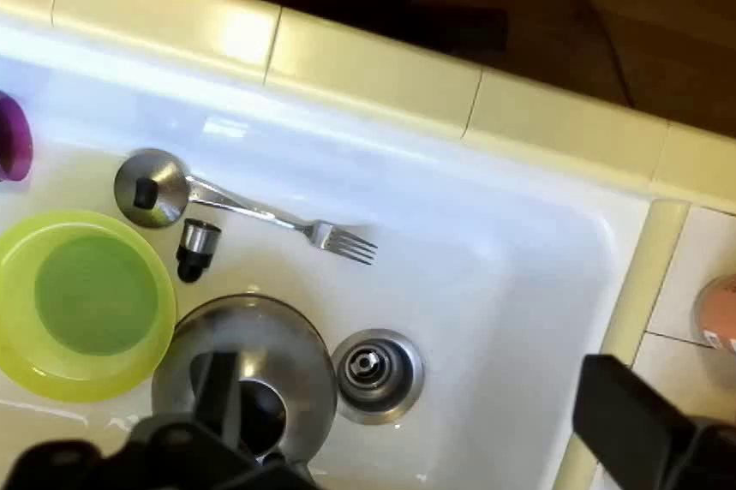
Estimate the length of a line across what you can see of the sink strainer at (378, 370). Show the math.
Real size: about 10.9 cm
Opposite edges: (373, 329), (386, 423)
Size in pixels = sqrt((386 - 373)^2 + (423 - 329)^2) = 95 px
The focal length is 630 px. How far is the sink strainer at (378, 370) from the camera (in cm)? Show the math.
Distance from the camera = focal length * real size / size in pixels = 630 * 10.9 / 95 = 72.3 cm
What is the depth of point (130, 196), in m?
0.607
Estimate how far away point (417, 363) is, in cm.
69.6
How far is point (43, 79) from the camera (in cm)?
54.2
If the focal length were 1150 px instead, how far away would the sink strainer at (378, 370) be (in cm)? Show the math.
Distance from the camera = focal length * real size / size in pixels = 1150 * 10.9 / 95 = 131.9 cm
